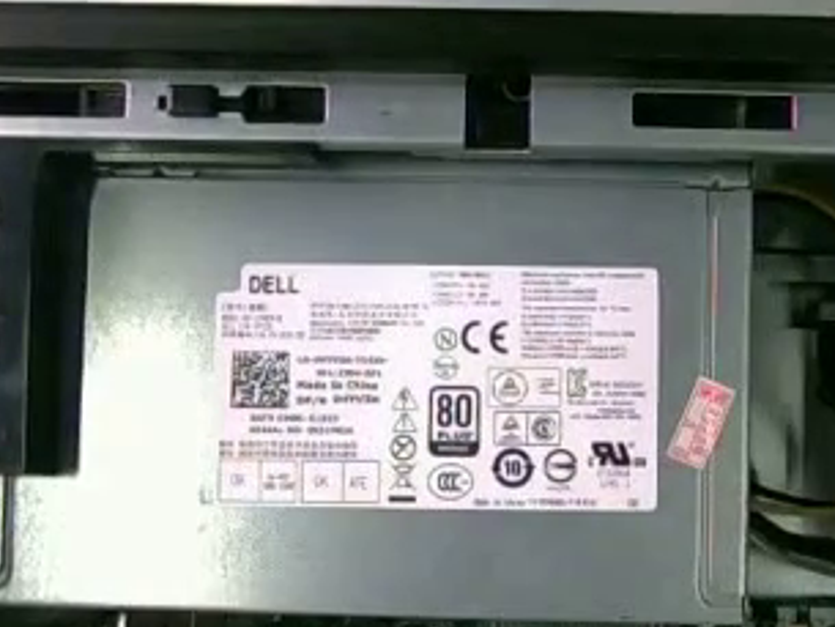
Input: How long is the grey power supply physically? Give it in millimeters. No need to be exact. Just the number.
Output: 116
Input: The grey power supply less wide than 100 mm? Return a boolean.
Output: true
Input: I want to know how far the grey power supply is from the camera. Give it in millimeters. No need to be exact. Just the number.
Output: 189
